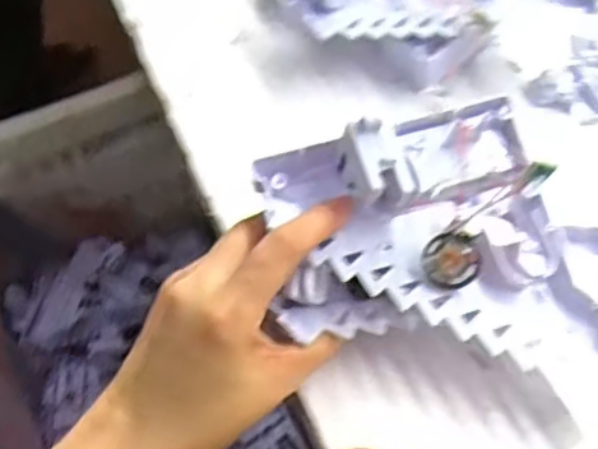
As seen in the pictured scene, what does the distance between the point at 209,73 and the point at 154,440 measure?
0.256 meters

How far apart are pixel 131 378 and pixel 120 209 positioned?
0.758 metres

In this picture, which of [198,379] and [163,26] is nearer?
[198,379]

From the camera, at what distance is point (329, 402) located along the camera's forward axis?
0.349 meters

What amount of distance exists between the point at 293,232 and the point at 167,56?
0.753 feet

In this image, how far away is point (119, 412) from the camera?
1.106ft

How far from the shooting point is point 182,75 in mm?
487

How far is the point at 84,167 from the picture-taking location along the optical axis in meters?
0.975

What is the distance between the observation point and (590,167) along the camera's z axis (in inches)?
17.28

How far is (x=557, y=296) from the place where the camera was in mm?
335

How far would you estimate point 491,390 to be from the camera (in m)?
0.351

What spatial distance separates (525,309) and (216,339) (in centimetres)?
14.1

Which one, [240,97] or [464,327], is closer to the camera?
[464,327]

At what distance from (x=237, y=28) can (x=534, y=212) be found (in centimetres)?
27.3

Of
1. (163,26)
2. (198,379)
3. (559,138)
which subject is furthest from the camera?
(163,26)

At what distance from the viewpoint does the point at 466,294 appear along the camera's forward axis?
33.7 cm

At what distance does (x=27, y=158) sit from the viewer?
36.49 inches

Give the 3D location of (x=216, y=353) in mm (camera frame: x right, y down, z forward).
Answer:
(-36, 56, 316)

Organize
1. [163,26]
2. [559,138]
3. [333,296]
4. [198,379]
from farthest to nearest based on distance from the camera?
1. [163,26]
2. [559,138]
3. [333,296]
4. [198,379]

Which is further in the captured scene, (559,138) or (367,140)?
(559,138)

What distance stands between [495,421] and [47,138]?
73.9cm

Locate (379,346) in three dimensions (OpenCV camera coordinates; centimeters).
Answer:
(4.0, 6.1, 36.8)

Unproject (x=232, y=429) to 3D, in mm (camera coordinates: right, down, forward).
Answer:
(-30, 94, 338)
